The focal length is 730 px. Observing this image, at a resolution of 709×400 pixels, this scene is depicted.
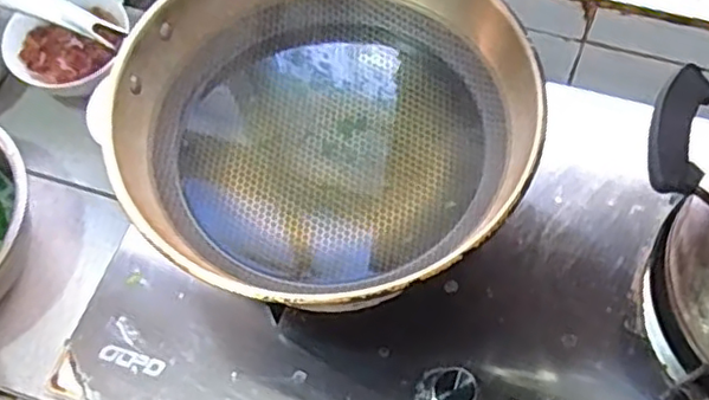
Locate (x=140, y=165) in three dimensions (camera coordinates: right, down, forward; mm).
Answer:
(-167, -26, 577)

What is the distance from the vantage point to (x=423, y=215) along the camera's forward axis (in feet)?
1.881

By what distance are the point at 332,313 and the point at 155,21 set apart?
27.9 cm

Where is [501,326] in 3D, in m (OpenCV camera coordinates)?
(0.125, 0.108, 0.608)

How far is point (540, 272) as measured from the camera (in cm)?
63.1

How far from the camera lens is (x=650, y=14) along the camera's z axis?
2.287 feet

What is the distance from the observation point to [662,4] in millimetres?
692

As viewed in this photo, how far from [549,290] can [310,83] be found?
0.906 feet

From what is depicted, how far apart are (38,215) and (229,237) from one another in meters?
0.313

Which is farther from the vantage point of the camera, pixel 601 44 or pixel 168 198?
pixel 601 44

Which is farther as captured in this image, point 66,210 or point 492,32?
point 66,210

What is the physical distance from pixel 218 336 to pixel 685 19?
522 mm

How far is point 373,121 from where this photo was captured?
2.059 feet

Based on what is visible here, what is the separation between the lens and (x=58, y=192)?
79.5cm

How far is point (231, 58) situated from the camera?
646mm

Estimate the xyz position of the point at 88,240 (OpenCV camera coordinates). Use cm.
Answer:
(-28.2, 4.5, 78.0)

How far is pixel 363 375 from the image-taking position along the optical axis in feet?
1.966

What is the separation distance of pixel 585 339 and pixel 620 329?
0.032 m

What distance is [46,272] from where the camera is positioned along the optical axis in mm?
778

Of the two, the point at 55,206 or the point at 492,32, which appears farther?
the point at 55,206

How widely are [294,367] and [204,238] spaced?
133 millimetres
